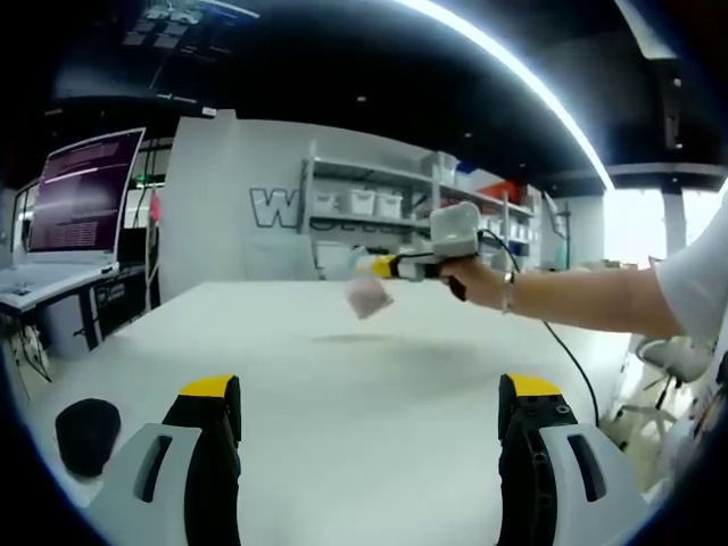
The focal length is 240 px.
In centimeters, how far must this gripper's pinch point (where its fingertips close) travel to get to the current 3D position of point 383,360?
24.0

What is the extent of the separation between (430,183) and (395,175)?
2.022ft

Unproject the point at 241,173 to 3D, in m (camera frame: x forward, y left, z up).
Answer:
(2.727, 1.722, 1.349)

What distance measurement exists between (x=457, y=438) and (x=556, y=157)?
17.911 feet

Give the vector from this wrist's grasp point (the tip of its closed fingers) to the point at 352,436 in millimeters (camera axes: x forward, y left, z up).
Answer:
(54, 13, -94)

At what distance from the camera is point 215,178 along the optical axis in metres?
2.548

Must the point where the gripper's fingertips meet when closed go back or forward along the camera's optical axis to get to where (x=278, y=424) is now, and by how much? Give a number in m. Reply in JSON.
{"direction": "forward", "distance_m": 0.056}

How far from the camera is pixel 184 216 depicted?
238.8 centimetres

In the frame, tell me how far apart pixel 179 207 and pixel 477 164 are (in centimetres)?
530.1

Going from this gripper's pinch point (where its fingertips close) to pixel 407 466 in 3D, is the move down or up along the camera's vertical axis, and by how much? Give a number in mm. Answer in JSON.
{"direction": "down", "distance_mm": 99}

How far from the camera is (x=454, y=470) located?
131 mm

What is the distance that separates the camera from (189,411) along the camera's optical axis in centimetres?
6.3

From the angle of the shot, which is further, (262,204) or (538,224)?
(538,224)

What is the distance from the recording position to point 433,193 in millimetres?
3287

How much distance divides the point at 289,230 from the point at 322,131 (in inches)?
62.53

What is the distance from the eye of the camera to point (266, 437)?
160 mm

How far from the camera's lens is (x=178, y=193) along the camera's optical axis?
227.7 cm

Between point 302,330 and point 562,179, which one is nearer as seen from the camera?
point 302,330

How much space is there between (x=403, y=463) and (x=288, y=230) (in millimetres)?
3329

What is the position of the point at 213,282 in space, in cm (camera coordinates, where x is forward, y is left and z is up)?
(99.0, 75.3, -4.4)

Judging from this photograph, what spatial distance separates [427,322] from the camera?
0.562 m

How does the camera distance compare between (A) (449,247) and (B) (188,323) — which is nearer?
(A) (449,247)

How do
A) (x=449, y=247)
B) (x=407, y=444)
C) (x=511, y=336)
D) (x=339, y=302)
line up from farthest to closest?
1. (x=339, y=302)
2. (x=511, y=336)
3. (x=449, y=247)
4. (x=407, y=444)

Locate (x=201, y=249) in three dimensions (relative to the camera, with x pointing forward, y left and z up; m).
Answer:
(2.581, 2.178, 0.309)

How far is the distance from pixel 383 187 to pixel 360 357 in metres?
3.533

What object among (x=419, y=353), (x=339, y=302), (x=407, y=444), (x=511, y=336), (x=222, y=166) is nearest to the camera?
(x=407, y=444)

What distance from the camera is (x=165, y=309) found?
0.463 m
